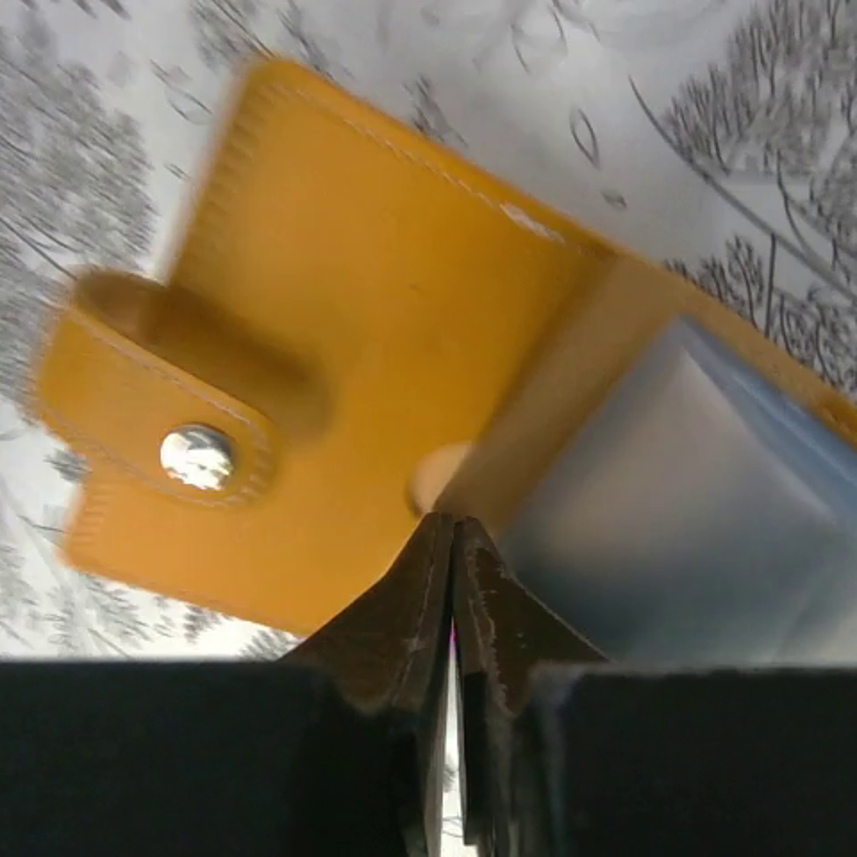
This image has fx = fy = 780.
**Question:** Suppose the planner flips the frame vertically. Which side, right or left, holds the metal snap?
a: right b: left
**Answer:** b

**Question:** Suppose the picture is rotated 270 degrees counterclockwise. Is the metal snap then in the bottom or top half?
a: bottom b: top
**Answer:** b

